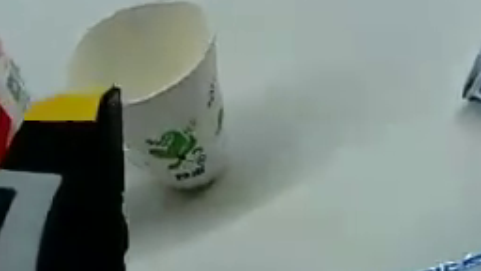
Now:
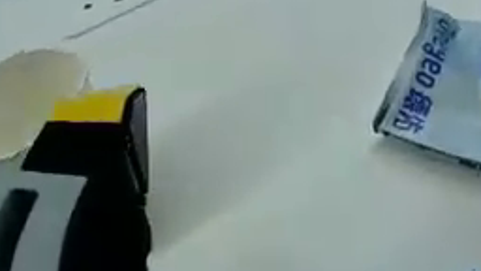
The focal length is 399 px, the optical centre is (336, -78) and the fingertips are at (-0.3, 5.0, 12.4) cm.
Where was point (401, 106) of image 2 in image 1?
out of view
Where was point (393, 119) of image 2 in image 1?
[480, 87]
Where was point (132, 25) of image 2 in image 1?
out of view
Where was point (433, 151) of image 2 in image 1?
out of view
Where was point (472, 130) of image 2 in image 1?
out of view
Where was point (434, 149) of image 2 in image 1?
out of view
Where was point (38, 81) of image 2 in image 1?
[150, 38]
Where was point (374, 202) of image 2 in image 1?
[462, 160]
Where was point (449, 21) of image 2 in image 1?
out of view
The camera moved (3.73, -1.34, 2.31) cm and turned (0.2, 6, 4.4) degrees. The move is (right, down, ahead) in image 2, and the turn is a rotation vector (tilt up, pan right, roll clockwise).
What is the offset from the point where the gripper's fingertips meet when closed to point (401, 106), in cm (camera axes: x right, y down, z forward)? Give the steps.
Same point in image 1: out of view, so can't triangulate
Depth ≈ 19.4 cm
Right of the camera ≈ 3.5 cm
Down from the camera ≈ 9.8 cm
From the fingertips = (right, down, depth) − fingertips = (3.5, 9.8, 19.4) − (-0.3, 5.0, 12.4) = (3.8, 4.8, 7.0) cm
Between the fingers? no
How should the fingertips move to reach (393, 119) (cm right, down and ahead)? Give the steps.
Same point in image 1: (480, 87)
Lens distortion: too large to triangulate
Depth ≈ 18.8 cm
Right of the camera ≈ 3.0 cm
Down from the camera ≈ 10.2 cm
From the fingertips = (right, down, depth) − fingertips = (3.0, 10.2, 18.8) − (-0.3, 5.0, 12.4) = (3.3, 5.2, 6.4) cm
Between the fingers? no
